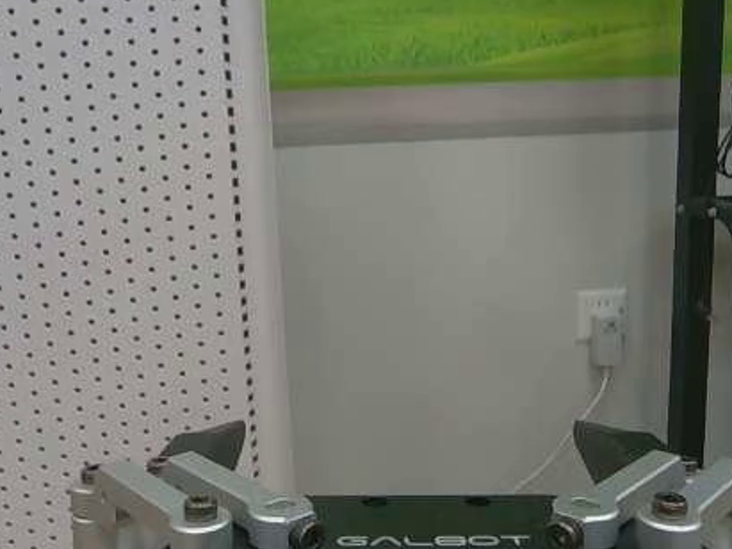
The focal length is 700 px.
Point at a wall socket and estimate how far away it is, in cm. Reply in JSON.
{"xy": [608, 300], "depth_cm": 116.1}
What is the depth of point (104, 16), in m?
0.525
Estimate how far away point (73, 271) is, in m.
0.554
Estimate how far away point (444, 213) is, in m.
1.112
